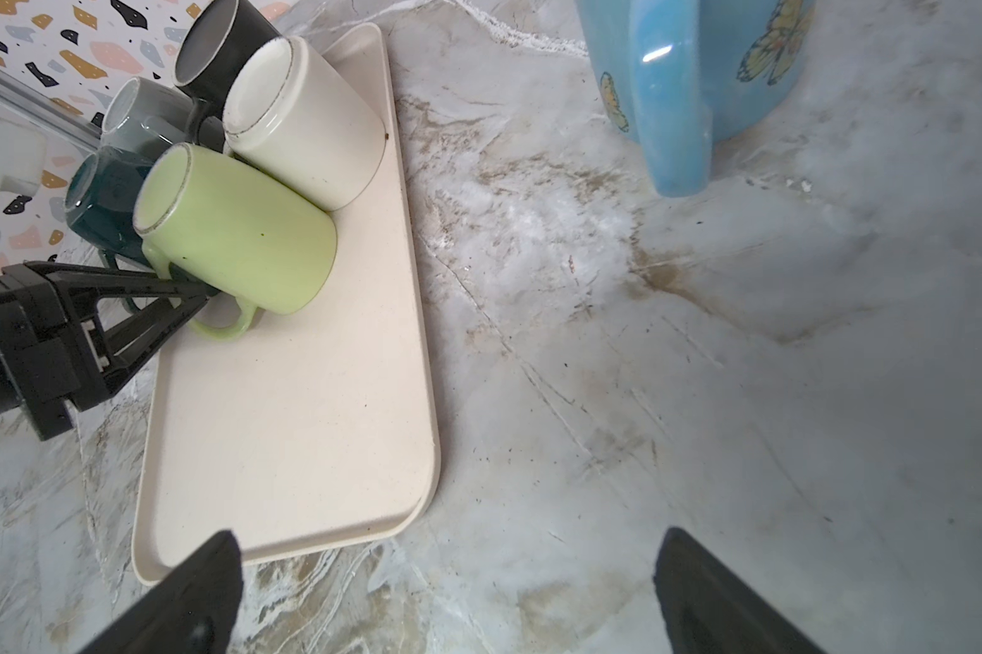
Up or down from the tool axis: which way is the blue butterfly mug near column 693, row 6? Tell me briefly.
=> You'd move up.
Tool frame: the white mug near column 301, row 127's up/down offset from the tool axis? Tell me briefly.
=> Estimate: 6 cm up.
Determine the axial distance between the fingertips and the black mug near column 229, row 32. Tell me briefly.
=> Roughly 28 cm ahead of the tips.
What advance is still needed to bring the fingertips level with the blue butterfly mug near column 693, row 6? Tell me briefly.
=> That'd be 8 cm.
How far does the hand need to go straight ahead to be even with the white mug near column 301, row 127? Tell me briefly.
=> Approx. 22 cm.
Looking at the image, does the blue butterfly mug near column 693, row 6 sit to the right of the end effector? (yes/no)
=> Yes.
